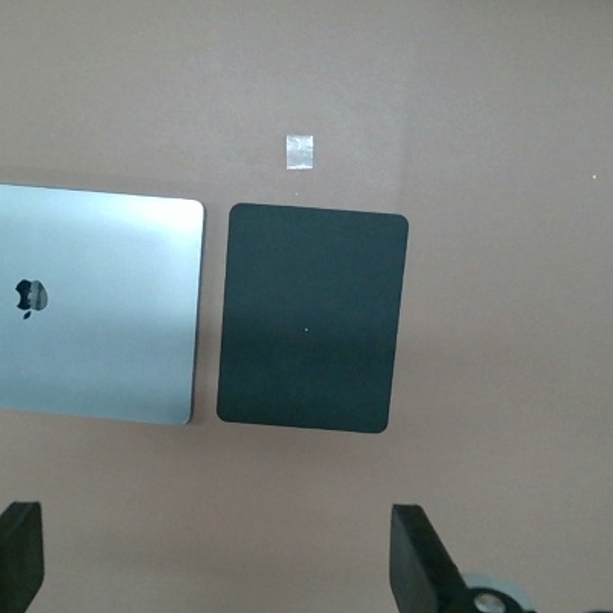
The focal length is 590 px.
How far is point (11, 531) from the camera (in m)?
0.134
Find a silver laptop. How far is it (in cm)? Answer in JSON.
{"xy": [25, 296], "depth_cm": 54.7}
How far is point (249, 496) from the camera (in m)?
0.575
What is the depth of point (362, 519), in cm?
57.5
